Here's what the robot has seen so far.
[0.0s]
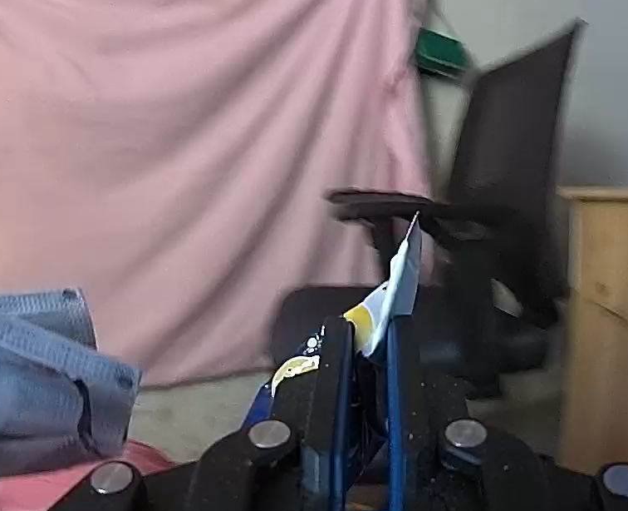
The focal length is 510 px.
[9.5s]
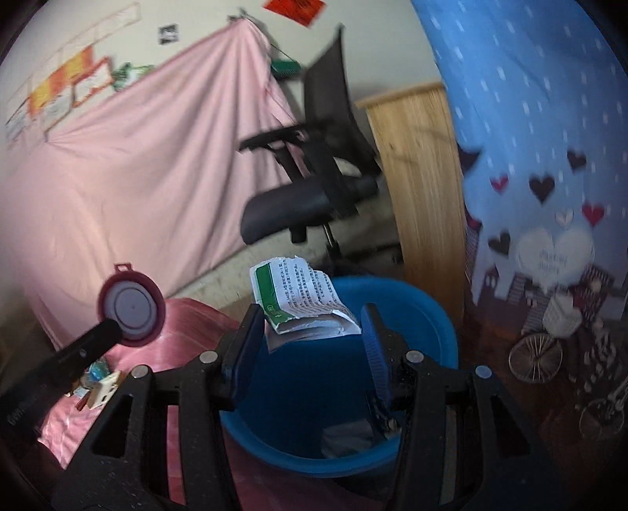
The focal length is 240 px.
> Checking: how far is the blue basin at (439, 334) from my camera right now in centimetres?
21.4 cm or so.
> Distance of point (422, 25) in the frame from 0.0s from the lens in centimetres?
Around 124.5 cm.
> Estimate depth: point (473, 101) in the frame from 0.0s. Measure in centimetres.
Estimated at 105.1 cm.
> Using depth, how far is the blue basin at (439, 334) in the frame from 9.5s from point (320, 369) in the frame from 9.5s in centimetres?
About 23.5 cm apart.
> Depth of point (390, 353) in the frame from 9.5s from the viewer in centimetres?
Around 7.8 cm.
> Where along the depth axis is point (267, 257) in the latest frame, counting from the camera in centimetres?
It's about 132.5 cm away.
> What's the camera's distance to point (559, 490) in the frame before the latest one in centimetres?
Its depth is about 6.8 cm.
